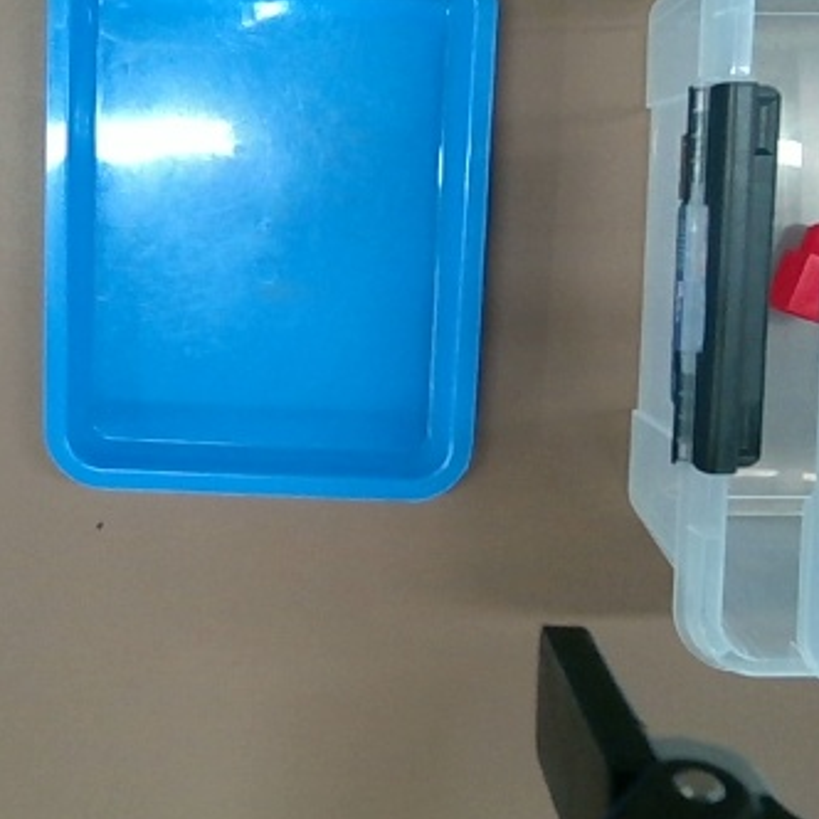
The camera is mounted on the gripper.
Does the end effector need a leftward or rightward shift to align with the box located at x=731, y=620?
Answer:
I'm going with right.
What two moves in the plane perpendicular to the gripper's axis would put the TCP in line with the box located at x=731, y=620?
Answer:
Move the gripper 21.9 cm right and 11.6 cm down.
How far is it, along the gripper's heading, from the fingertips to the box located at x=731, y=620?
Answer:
30.8 cm.
